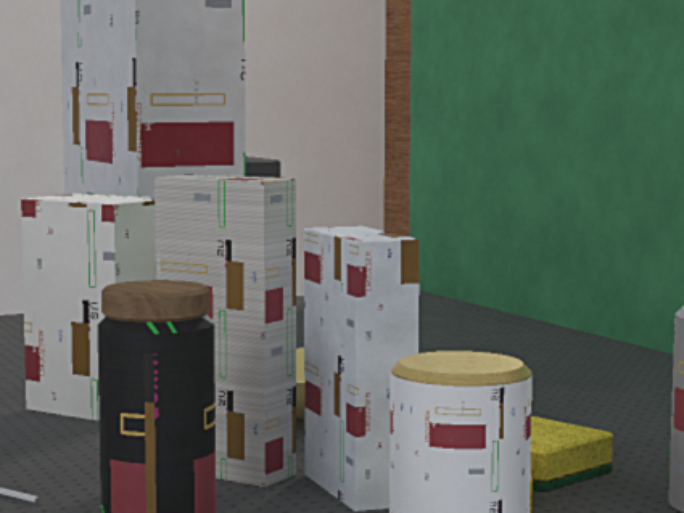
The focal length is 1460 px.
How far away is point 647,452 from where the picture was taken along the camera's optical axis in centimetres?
102.5

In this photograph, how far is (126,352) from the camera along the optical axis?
0.75m

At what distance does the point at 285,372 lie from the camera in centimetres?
93.4

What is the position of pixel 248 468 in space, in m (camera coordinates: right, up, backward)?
(-0.059, -0.135, -0.927)

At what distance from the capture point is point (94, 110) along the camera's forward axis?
8.613ft

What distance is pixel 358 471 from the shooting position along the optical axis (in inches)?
34.24

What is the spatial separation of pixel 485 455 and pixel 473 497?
0.02 metres

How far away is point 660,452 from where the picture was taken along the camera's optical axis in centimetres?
102.5

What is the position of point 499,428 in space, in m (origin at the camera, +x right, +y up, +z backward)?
(0.071, -0.078, -0.670)

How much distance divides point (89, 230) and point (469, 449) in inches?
19.67

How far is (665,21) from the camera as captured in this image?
54.80 inches

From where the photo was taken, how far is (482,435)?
2.190 ft

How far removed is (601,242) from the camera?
1.50 meters

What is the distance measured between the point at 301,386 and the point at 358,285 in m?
0.22

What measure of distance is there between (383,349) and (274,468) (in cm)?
12.2

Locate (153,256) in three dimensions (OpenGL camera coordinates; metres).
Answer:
(-0.145, 0.000, -1.118)
